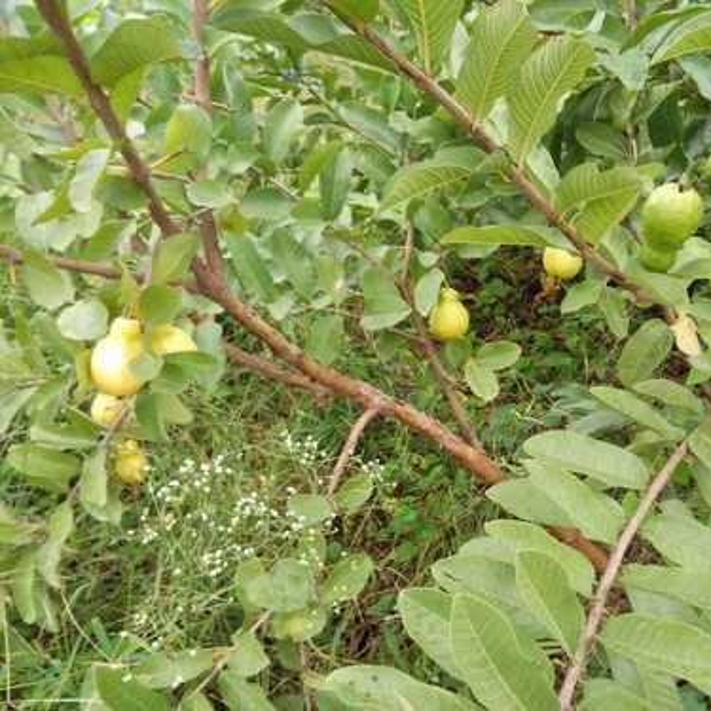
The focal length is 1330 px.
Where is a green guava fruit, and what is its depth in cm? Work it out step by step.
Location: (670, 217)
Endpoints: (653, 247), (687, 190)
Size in pixels = √((687 − 653)² + (247 − 190)²) = 66 px
Physical size ≈ 6.2 cm
Distance = focal length × physical size / size in pixels = 1330 × 6.2 / 66 = 124.9 cm
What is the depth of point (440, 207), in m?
1.52
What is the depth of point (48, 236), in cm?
126.2
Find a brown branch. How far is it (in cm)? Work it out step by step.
Location: (492, 146)
Endpoints: (328, 6), (647, 298)
Size in pixels = √((647 − 328)² + (298 − 6)²) = 432 px
Physical size ≈ 38.8 cm
Distance = focal length × physical size / size in pixels = 1330 × 38.8 / 432 = 119.5 cm
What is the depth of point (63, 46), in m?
1.02
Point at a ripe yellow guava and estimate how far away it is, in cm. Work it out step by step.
Location: (118, 359)
Endpoints: (110, 393), (126, 319)
Size in pixels = √((126 − 110)² + (393 − 319)²) = 76 px
Physical size ≈ 6.9 cm
Distance = focal length × physical size / size in pixels = 1330 × 6.9 / 76 = 120.8 cm
